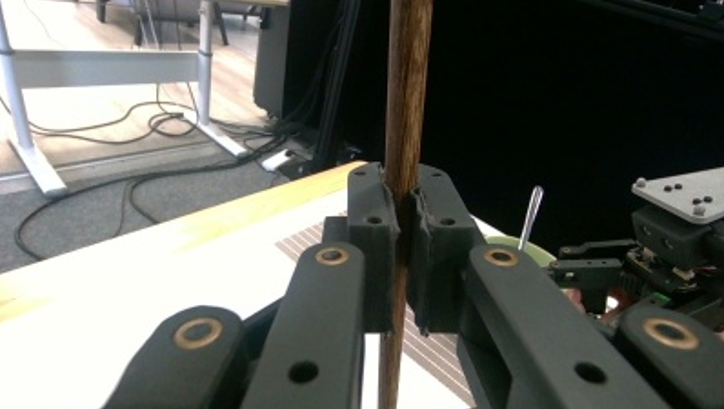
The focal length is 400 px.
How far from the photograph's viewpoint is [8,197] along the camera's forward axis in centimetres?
135.0

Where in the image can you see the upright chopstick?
(406, 86)

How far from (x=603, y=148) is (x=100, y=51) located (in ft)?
6.13

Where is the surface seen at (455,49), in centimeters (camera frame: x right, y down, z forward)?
(33.4, -54.9, 138.9)

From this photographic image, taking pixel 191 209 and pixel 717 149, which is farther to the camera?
pixel 191 209

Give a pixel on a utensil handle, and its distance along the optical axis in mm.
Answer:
(532, 215), 470 mm

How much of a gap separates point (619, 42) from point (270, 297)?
115.9cm

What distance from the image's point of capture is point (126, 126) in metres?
1.94

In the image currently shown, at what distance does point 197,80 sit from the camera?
1.97 m

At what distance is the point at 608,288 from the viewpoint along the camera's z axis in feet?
0.94

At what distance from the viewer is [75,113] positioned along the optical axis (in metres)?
1.93

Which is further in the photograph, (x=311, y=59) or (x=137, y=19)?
(x=137, y=19)

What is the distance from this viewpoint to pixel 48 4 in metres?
3.23

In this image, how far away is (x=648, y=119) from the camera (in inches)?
41.25

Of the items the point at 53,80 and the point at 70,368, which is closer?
the point at 70,368

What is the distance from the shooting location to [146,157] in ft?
5.74

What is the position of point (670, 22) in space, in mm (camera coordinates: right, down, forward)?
(779, -460, 973)

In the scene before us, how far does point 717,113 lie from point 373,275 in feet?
4.13

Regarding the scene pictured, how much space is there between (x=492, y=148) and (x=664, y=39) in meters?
0.55
